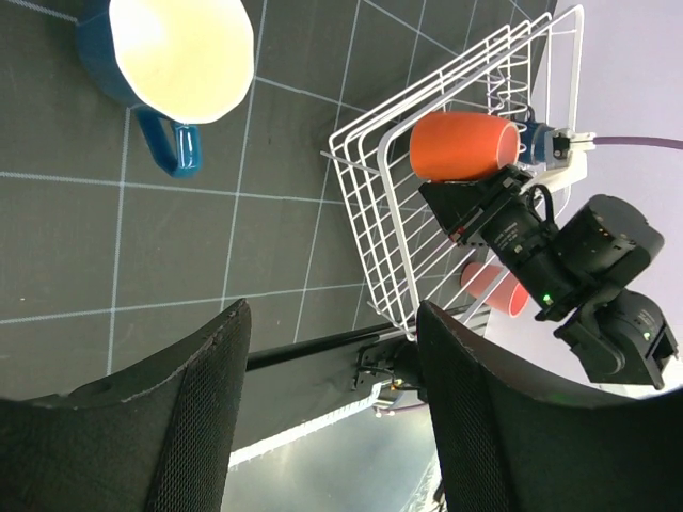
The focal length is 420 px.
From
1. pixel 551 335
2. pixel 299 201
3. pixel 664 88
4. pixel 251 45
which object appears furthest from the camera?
pixel 551 335

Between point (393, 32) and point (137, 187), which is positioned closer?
point (137, 187)

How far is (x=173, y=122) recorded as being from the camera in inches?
9.72

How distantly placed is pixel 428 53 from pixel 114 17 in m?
0.420

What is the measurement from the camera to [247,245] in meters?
0.429

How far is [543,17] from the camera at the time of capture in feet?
2.133

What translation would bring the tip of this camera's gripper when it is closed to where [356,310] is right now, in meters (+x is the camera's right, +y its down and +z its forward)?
(0.023, 0.055, 0.438)

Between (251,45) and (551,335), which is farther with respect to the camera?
(551,335)

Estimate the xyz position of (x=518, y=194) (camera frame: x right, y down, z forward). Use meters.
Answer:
(0.177, -0.064, 0.421)

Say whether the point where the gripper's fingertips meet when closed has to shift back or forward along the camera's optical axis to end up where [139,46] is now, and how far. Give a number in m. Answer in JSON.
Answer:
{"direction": "forward", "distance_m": 0.066}

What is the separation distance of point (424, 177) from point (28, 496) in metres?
0.493

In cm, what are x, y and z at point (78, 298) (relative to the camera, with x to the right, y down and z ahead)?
(-21.2, 3.2, 33.4)

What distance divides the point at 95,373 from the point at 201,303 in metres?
0.107

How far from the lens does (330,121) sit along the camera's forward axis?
1.495ft

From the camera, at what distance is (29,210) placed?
29.4cm

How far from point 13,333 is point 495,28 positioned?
689 mm

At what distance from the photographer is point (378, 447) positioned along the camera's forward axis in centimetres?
73.9

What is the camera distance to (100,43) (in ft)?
0.731

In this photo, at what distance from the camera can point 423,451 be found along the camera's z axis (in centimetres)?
87.5

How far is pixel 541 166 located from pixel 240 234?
486 millimetres

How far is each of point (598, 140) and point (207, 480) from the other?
2.709 feet

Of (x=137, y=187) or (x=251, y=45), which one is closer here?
(x=251, y=45)

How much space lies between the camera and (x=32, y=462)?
0.151 feet

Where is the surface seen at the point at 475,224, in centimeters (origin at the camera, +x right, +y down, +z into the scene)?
(14.0, -3.6, 44.3)

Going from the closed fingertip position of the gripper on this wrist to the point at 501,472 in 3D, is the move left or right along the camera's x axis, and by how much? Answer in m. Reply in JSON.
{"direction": "right", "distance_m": 0.031}

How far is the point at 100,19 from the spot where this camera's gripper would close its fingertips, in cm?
20.0

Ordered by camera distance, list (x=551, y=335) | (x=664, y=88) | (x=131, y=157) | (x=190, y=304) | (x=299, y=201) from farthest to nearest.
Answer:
(x=551, y=335)
(x=664, y=88)
(x=299, y=201)
(x=190, y=304)
(x=131, y=157)
